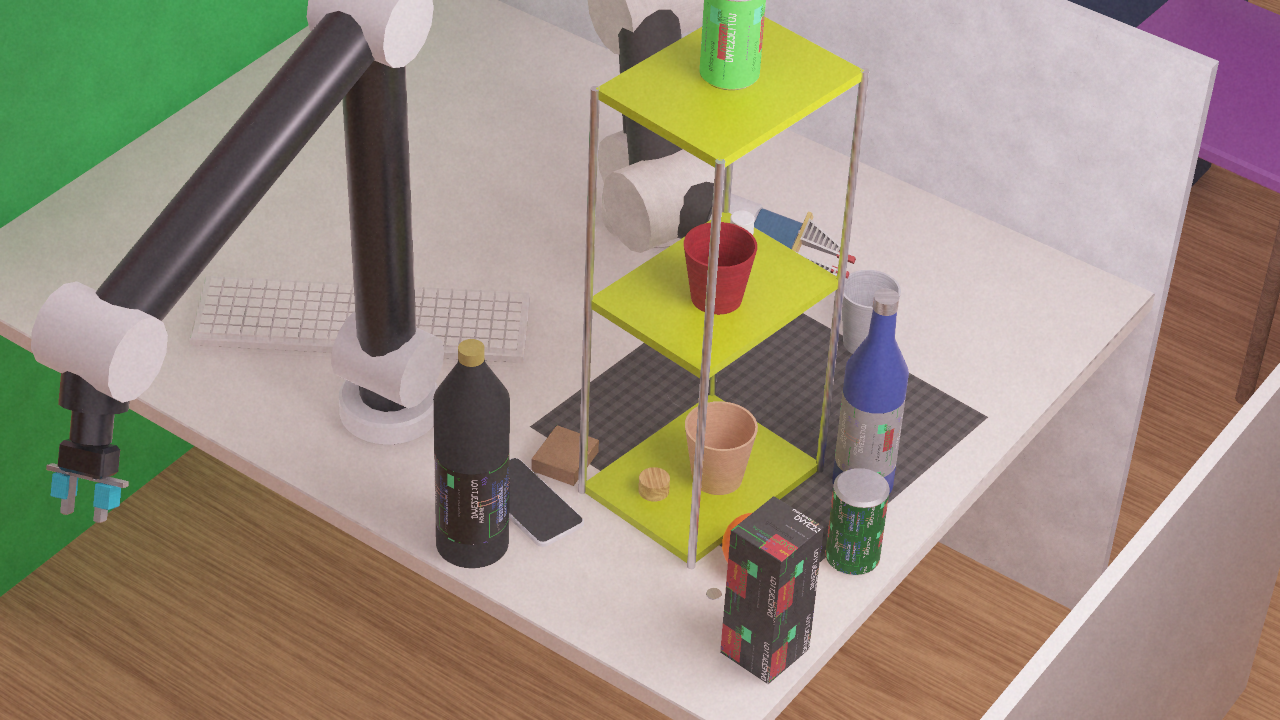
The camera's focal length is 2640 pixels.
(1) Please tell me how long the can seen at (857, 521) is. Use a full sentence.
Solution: The longest side of the can seen at (857, 521) is approximately 0.13 meters.
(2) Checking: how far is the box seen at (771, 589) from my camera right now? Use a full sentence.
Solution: The z-distance from the camera to the box seen at (771, 589) is 2.94 meters.
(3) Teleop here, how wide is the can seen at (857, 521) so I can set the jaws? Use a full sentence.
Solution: The can seen at (857, 521) measures 0.06 meters across.
